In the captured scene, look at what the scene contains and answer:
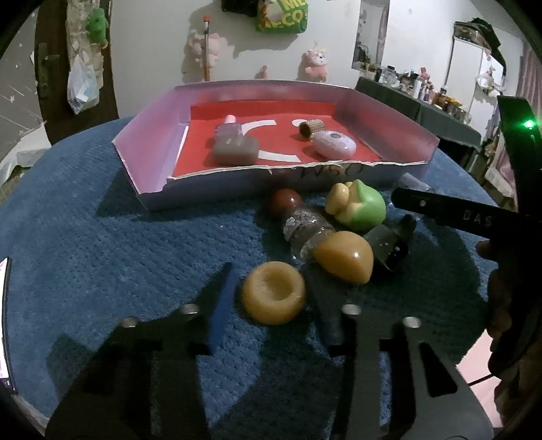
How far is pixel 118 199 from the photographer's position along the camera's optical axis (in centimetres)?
16.6

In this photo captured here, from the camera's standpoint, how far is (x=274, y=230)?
15.4 centimetres

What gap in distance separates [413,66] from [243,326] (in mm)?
2272

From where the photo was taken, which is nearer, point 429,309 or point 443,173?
point 429,309

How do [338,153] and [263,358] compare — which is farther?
[338,153]

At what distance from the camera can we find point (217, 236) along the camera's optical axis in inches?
5.76

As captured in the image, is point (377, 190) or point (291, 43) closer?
point (377, 190)

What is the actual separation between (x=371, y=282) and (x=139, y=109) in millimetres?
1640

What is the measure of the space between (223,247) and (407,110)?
137.6cm

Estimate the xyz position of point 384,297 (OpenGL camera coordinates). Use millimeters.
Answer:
(78, -54, -117)

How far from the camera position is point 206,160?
8.54 inches

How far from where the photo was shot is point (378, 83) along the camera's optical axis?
1.159 m

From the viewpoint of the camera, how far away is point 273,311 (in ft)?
0.323

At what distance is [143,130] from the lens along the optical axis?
161 millimetres

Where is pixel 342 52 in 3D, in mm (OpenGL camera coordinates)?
(550, 1229, -1143)

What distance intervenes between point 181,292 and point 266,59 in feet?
4.917

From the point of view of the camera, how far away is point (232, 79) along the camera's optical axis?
3.848 feet
